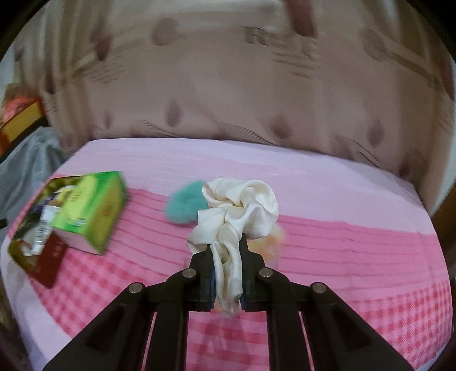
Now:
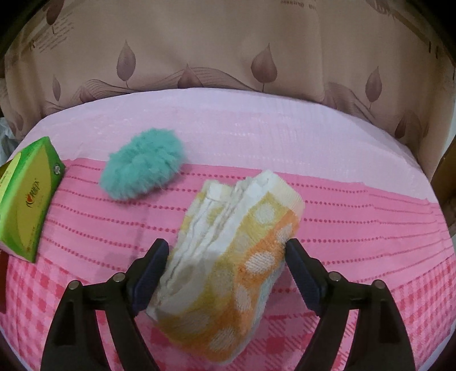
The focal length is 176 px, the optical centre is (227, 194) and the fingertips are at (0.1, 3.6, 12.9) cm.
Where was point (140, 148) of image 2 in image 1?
[194, 194]
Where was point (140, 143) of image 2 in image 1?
[195, 190]
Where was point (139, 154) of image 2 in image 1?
[192, 197]
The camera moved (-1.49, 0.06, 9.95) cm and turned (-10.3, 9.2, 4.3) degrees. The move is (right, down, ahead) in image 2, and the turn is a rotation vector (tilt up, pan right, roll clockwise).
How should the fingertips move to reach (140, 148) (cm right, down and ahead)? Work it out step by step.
Same point in image 1: (194, 194)
Lens distortion: too large to triangulate
Depth by eye ≈ 14.1 cm
Right of the camera ≈ -7.9 cm
Down from the camera ≈ -4.1 cm
From the fingertips = (right, down, depth) − fingertips = (-7.9, -4.1, 14.1) − (0.1, 3.6, 12.9) = (-8.0, -7.7, 1.2) cm
If I closed now, would that point be between the fingertips? no
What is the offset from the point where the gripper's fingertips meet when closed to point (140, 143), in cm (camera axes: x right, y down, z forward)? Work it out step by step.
Same point in image 1: (195, 190)
Lens distortion: too large to triangulate
Depth by eye ≈ 14.4 cm
Right of the camera ≈ -8.0 cm
Down from the camera ≈ -4.6 cm
From the fingertips = (right, down, depth) − fingertips = (-8.0, -4.6, 14.4) − (0.1, 3.6, 12.9) = (-8.1, -8.2, 1.5) cm
If I closed now, would that point be between the fingertips? no
